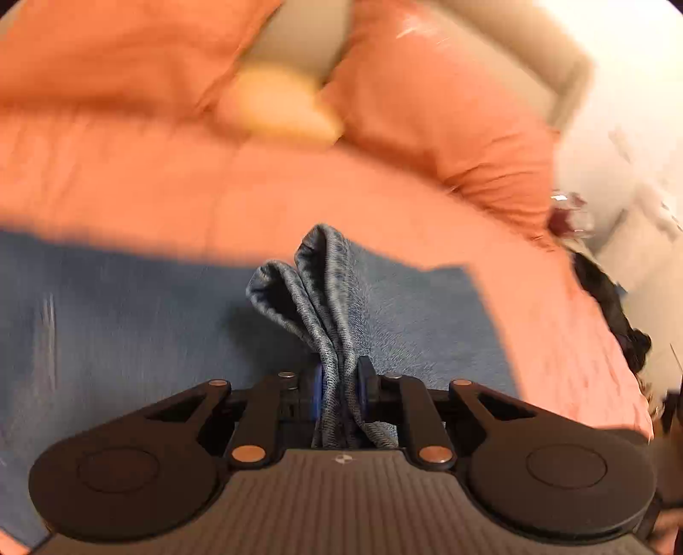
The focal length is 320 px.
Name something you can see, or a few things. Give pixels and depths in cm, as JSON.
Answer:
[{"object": "shiny orange pillow", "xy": [436, 107], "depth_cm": 51.8}, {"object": "pale yellow cushion", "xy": [278, 115], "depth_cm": 45.9}, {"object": "flat blue denim pants", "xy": [128, 325], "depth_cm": 18.5}]

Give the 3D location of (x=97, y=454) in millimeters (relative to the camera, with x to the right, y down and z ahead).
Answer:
(-55, 38, 46)

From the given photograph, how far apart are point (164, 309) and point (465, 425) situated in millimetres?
215

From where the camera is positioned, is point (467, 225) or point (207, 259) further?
point (467, 225)

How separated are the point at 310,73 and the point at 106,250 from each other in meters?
0.59

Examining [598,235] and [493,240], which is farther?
[598,235]

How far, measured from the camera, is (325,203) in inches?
15.93

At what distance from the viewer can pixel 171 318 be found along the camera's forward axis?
20.7 centimetres

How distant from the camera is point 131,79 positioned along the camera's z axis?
13.00 inches

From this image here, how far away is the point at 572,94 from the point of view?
0.70 metres

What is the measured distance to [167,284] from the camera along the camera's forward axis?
0.22 meters

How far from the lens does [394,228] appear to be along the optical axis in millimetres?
431

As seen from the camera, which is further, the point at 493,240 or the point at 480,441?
the point at 493,240

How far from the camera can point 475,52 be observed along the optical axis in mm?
616

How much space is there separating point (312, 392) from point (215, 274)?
18.8 cm

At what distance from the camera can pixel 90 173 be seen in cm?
27.2

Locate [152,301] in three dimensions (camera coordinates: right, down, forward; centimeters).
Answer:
(-14.4, 1.4, 20.8)

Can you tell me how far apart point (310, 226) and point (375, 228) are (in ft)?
0.32
